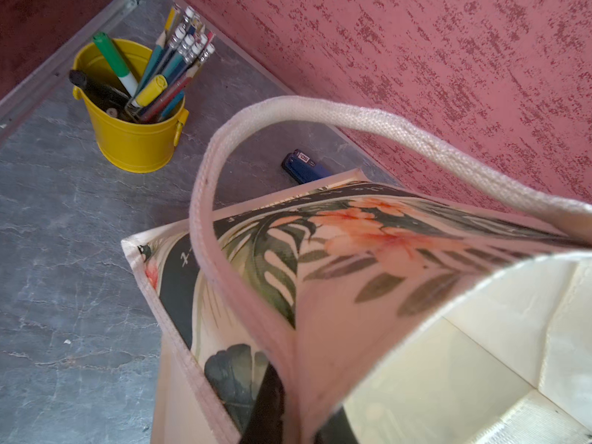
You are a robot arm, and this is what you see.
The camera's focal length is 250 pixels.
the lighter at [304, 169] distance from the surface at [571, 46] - 404 millimetres.
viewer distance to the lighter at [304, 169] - 453 millimetres.
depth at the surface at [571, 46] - 341 millimetres.
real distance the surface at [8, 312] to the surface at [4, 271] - 39 millimetres.
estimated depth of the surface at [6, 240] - 265 millimetres.
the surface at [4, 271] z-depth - 260 millimetres.
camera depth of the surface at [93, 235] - 303 millimetres.
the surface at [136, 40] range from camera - 381 millimetres.
